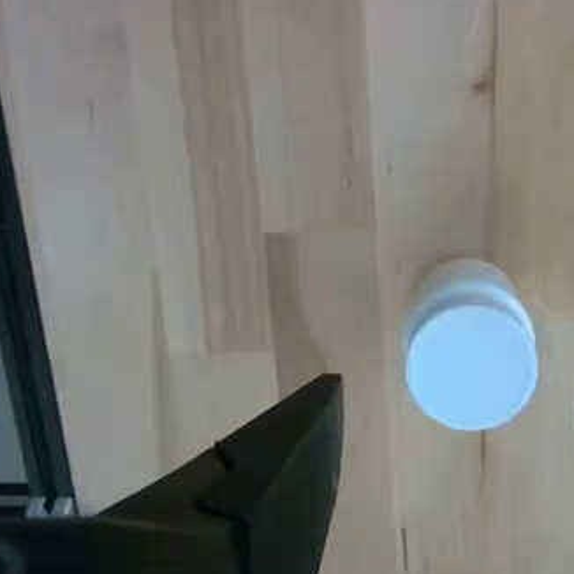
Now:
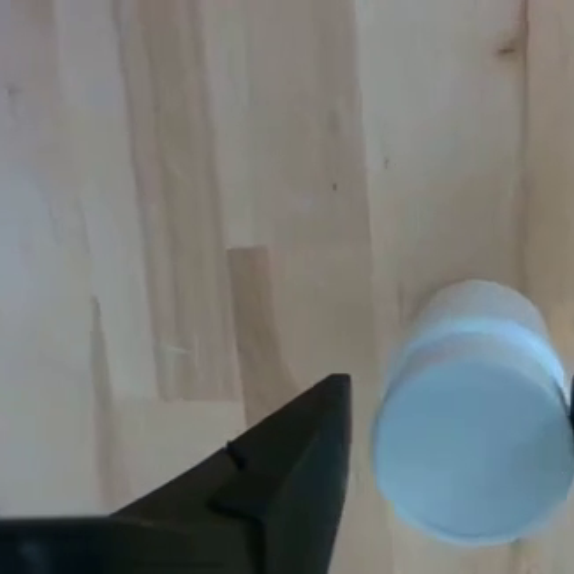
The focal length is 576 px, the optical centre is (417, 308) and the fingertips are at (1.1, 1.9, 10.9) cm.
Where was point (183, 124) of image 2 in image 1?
[230, 131]
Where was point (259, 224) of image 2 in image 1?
[290, 212]
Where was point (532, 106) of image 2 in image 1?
[499, 129]
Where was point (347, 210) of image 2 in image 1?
[359, 201]
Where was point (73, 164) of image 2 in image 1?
[139, 163]
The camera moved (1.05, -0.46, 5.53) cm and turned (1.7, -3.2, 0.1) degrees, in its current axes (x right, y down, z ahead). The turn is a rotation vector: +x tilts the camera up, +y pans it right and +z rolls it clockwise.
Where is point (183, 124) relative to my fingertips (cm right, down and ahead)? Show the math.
In image 1: (230, 131)
Lens distortion: small
Without the rotation = (230, 131) rotated by (-1.7, 3.2, -0.1) degrees = (266, 153)
Disparity in x = 266 - 183 = 83 px
Pixels from centre = 266 - 417 = -151 px
Depth = (focal length × move right - pixels from centre × move ahead) / disparity = (576 × 1.05 - (-151) × 5.53) / 83 = (604.8 - (-835.03)) / 83 = 1439.83 / 83 = 17.3 cm
Right of the camera = (x - centre x) × depth / focal length = (183 - 417) × 17.3 / 576 = -7.0 cm
Down from the camera = (y - centre y) × depth / focal length = (124 - 308) × 17.3 / 576 = -5.5 cm
Offset = (right, down, depth) - fingertips = (-7.0, -5.5, 17.3) - (1.1, 1.9, 10.9) = (-8.1, -7.4, 6.4) cm
Between the fingers? no
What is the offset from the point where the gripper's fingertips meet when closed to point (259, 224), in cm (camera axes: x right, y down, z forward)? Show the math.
In image 1: (290, 212)
Lens distortion: small
Without the rotation = (290, 212) rotated by (-1.7, 3.2, -0.1) degrees = (324, 231)
Disparity in x = 324 - 259 = 65 px
Pixels from centre = 324 - 417 = -93 px
Depth = (focal length × move right - pixels from centre × move ahead) / disparity = (576 × 1.05 - (-93) × 5.53) / 65 = (604.8 - (-514.29)) / 65 = 1119.09 / 65 = 17.2 cm
Right of the camera = (x - centre x) × depth / focal length = (259 - 417) × 17.2 / 576 = -4.7 cm
Down from the camera = (y - centre y) × depth / focal length = (224 - 308) × 17.2 / 576 = -2.5 cm
Offset = (right, down, depth) - fingertips = (-4.7, -2.5, 17.2) - (1.1, 1.9, 10.9) = (-5.8, -4.4, 6.3) cm
Between the fingers? no
